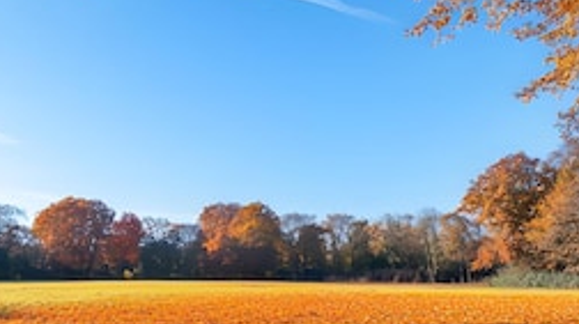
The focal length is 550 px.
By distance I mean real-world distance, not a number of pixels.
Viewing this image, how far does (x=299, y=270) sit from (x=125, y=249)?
22.5 metres

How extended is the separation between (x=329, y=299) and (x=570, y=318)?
30.0 ft

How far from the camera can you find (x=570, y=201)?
136ft

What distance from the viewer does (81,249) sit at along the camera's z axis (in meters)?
67.6

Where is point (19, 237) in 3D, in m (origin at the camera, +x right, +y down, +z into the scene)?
(-35.08, 9.97, 68.29)

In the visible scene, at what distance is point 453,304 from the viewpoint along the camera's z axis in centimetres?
1739

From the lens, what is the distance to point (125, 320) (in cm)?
1292

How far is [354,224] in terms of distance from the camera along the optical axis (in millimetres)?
76653

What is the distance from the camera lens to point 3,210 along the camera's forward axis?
242 ft

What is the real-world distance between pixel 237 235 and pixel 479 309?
56584 millimetres

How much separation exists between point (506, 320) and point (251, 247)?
191 ft

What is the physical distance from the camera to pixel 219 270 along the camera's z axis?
68.2 metres

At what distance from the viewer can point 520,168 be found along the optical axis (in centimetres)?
5254

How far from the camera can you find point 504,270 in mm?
45757

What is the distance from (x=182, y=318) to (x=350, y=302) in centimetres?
737

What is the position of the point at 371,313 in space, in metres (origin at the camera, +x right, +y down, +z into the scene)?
(2.02, 3.98, 14.33)

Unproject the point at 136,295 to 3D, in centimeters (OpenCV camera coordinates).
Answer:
(-681, 592, 2350)
